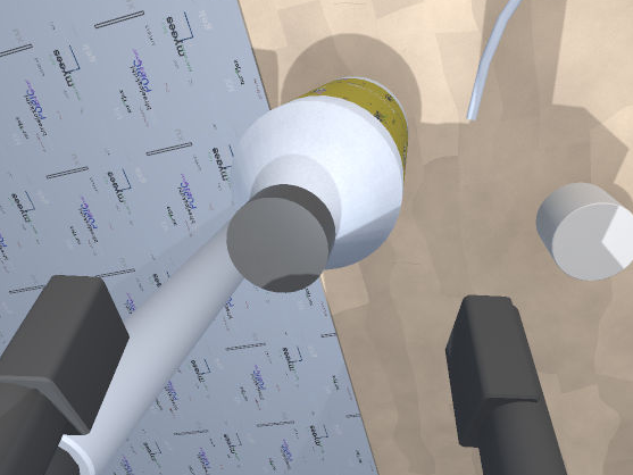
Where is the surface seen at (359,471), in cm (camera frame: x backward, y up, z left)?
(-166.3, -83.2, -15.8)

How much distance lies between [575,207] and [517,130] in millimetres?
60

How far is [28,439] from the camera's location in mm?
84

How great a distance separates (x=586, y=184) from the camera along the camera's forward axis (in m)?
0.28

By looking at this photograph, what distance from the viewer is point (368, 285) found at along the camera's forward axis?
0.34 m

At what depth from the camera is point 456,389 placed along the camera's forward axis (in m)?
0.10

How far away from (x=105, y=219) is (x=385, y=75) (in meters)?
1.35

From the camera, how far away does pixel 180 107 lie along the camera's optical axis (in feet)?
4.20

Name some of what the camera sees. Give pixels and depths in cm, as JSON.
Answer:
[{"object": "cylinder", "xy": [588, 232], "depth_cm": 25.4}, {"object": "bottle", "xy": [326, 163], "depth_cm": 15.7}]

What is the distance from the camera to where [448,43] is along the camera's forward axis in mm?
270

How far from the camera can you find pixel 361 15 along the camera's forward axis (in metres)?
0.27

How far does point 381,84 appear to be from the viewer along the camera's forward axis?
285 millimetres

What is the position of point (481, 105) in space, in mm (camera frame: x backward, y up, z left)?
(-279, 80, -100)

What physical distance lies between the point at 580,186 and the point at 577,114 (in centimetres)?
4.3
